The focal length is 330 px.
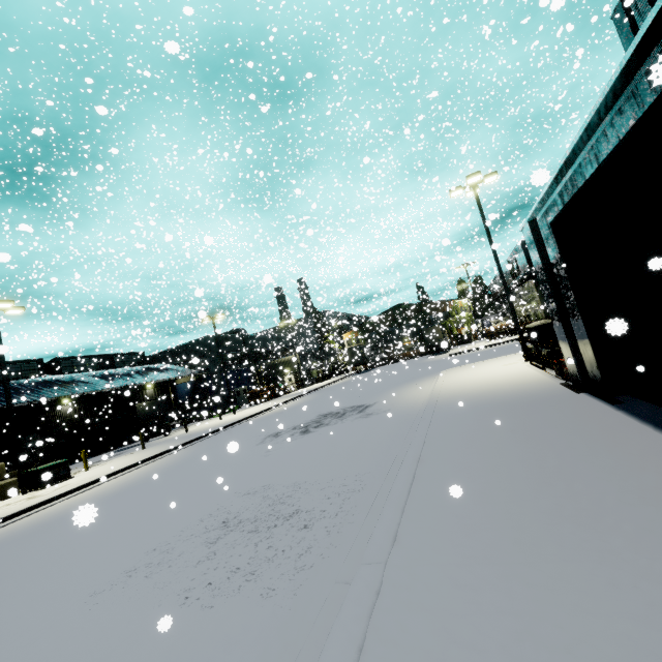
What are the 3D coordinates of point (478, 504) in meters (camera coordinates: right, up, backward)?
(2.05, -2.41, -4.61)

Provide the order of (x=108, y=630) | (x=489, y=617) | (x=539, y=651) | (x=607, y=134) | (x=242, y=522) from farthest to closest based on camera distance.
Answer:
1. (x=242, y=522)
2. (x=607, y=134)
3. (x=108, y=630)
4. (x=489, y=617)
5. (x=539, y=651)

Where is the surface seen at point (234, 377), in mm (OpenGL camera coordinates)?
(-13413, -6384, -45906)

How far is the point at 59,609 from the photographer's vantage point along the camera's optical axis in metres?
5.29

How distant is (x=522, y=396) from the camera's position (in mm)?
9914

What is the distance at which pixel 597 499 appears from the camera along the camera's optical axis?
158 inches

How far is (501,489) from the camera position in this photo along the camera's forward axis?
4824 millimetres

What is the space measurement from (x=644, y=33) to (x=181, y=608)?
28.3 feet

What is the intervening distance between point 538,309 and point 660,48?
45372mm

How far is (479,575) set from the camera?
3287 millimetres

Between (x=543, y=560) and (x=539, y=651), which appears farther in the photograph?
(x=543, y=560)

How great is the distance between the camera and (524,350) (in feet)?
54.4

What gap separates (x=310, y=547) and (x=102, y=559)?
4.89 meters

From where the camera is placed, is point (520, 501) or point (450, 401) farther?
point (450, 401)

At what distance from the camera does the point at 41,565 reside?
738 centimetres

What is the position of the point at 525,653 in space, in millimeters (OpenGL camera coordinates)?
(1432, -2367, -2432)

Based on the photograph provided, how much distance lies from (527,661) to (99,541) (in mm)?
9262

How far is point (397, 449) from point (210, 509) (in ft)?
16.3

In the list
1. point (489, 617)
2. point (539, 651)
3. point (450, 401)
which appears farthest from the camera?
point (450, 401)

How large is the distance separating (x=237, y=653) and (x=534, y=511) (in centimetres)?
373

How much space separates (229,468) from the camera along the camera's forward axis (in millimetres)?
11898

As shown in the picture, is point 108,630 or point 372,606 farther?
point 108,630

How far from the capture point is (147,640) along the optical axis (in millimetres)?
4012
